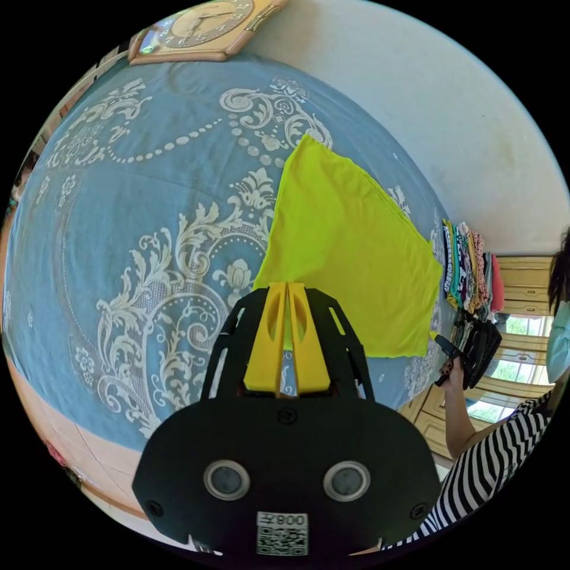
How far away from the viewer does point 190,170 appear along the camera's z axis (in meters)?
0.188

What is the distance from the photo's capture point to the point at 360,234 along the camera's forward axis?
32.4cm

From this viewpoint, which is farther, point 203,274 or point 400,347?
point 400,347

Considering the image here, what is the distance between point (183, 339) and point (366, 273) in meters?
0.364

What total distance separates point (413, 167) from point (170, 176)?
90.9cm

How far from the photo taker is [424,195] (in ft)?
1.767

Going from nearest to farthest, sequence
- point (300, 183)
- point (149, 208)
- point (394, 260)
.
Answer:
point (149, 208), point (300, 183), point (394, 260)

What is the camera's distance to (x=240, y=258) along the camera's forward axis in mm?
235

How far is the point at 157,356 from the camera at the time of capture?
179 mm

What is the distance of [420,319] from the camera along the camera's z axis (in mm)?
483

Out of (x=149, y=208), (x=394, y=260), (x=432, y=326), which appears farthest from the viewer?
(x=432, y=326)

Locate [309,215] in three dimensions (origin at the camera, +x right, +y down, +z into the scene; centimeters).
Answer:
(3.7, -12.6, 26.6)

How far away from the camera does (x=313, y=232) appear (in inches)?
10.70

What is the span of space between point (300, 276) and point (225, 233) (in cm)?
13.2

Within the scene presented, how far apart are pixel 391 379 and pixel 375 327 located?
24.9 centimetres

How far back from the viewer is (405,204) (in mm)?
441

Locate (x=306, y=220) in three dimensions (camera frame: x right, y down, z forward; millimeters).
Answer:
(31, -117, 265)

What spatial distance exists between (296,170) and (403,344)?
1.836ft

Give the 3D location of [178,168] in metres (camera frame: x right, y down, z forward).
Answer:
(-0.166, -0.185, 0.179)

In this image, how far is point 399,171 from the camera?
16.98 inches

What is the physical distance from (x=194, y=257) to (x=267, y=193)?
0.153 meters

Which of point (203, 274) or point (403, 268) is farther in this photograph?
point (403, 268)

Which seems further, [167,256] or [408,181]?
[408,181]
